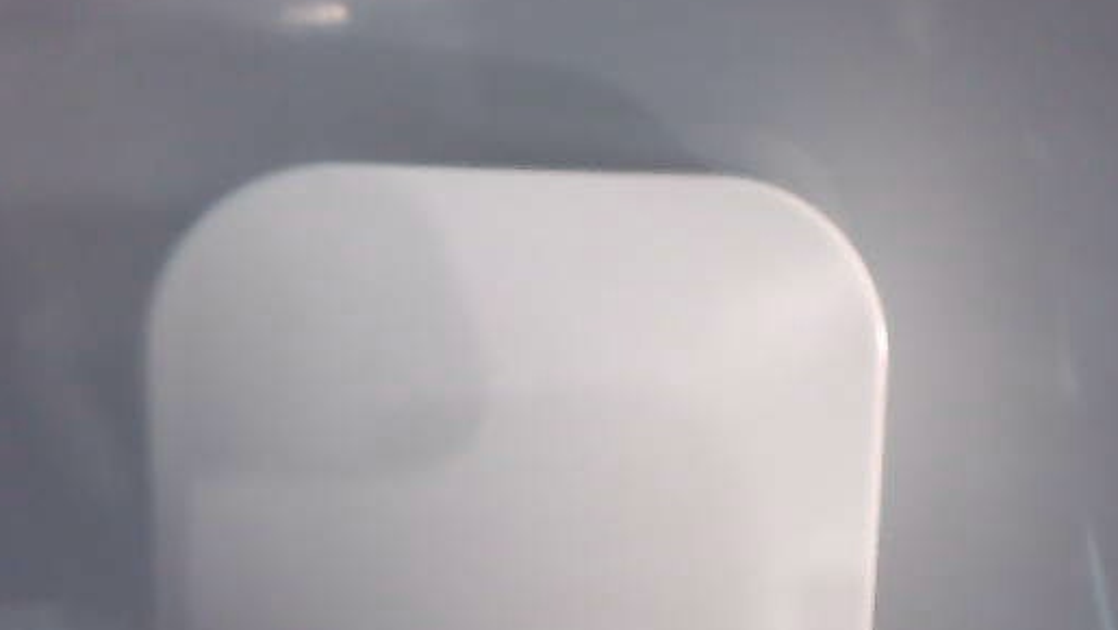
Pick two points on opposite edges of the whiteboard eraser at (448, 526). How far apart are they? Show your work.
True size ≈ 6.2 cm
Endpoints: (155, 526), (878, 526)
Size in pixels = 878 - 155 = 723 px
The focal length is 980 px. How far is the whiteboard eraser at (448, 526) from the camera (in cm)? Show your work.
Distance from the camera = focal length · true size / size in pixels = 980 · 6.2 / 723 = 8.4 cm
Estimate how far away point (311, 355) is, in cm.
8.0
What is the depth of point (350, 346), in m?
0.08
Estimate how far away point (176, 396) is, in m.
0.08
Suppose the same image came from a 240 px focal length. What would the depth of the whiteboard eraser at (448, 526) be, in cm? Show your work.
Distance from the camera = focal length · true size / size in pixels = 240 · 6.2 / 723 = 2.1 cm
